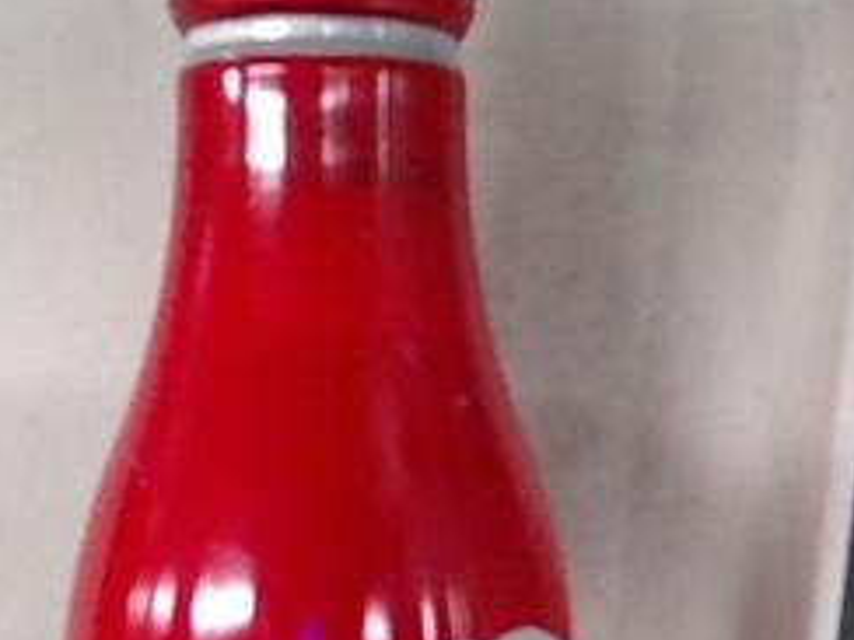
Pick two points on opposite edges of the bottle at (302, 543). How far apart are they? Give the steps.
Actual size ≈ 4.3 cm
Edge pixels: (85, 543), (554, 543)
Apparent size = 554 − 85 = 469 px
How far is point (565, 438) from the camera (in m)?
0.17
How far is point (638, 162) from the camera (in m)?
0.17
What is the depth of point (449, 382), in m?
0.12
